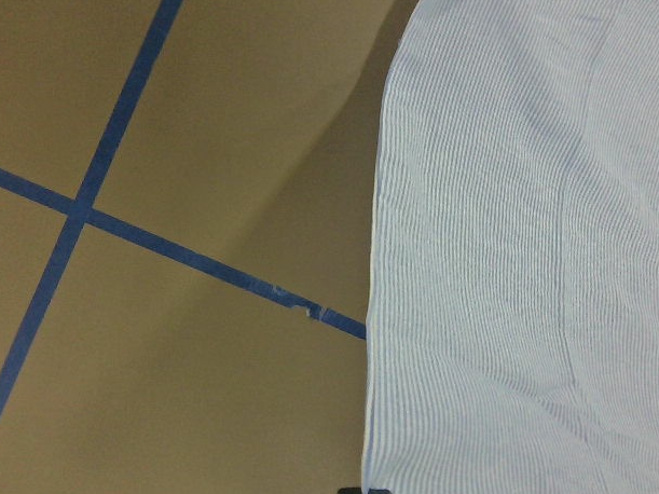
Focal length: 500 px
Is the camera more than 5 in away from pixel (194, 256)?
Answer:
Yes.
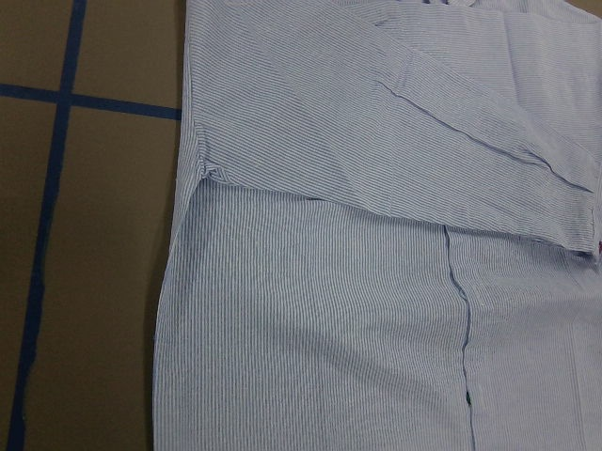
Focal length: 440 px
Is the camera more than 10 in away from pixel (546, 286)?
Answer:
Yes.
